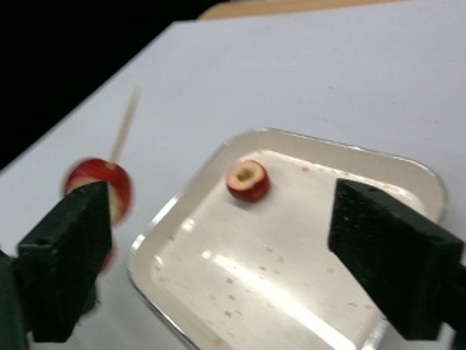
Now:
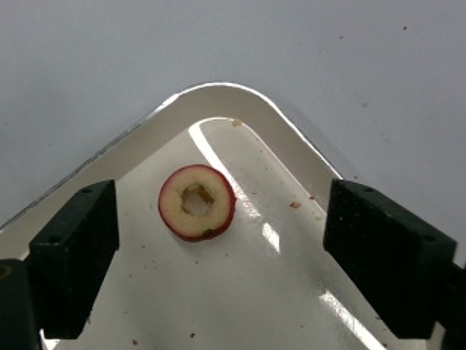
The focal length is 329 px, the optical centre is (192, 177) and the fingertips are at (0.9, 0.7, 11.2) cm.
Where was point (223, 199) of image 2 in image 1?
[259, 173]
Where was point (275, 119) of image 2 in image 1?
[288, 137]
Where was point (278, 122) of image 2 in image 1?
[291, 138]
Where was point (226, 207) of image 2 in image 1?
[261, 175]
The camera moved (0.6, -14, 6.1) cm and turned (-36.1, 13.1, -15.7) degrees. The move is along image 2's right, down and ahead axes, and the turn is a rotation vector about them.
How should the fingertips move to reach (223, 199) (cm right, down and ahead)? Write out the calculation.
Same point in image 1: (259, 173)
Lens distortion: small
With the camera's turn undone = (259, 173) rotated by (36.1, -13.1, 15.7) degrees = (219, -50)
Disparity in y = -50 - 199 = -249 px
Pixels from centre = -50 - 177 = -227 px
Depth = (focal length × move down - pixels from centre × move ahead) / disparity = (329 × (-14) - (-227) × 6.1) / (-249) = (-4606 - (-1384.7)) / (-249) = -3221.3 / (-249) = 12.9 cm
Right of the camera = (x - centre x) × depth / focal length = (223 - 192) × 12.9 / 329 = 1.2 cm
Down from the camera = (y - centre y) × depth / focal length = (199 - 177) × 12.9 / 329 = 0.9 cm
From the fingertips = (right, down, depth) - fingertips = (1.2, 0.9, 12.9) - (0.9, 0.7, 11.2) = (0.3, 0.2, 1.7) cm
Between the fingers? no
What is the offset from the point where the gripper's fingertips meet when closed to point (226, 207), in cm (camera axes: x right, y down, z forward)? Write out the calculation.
Same point in image 1: (261, 175)
Lens distortion: small
With the camera's turn undone = (261, 175) rotated by (36.1, -13.1, 15.7) degrees = (220, -47)
Disparity in y = -47 - 207 = -254 px
Pixels from centre = -47 - 177 = -224 px
Depth = (focal length × move down - pixels from centre × move ahead) / disparity = (329 × (-14) - (-224) × 6.1) / (-254) = (-4606 - (-1366.4)) / (-254) = -3239.6 / (-254) = 12.8 cm
Right of the camera = (x - centre x) × depth / focal length = (226 - 192) × 12.8 / 329 = 1.3 cm
Down from the camera = (y - centre y) × depth / focal length = (207 - 177) × 12.8 / 329 = 1.2 cm
From the fingertips = (right, down, depth) - fingertips = (1.3, 1.2, 12.8) - (0.9, 0.7, 11.2) = (0.4, 0.5, 1.6) cm
Between the fingers? maybe
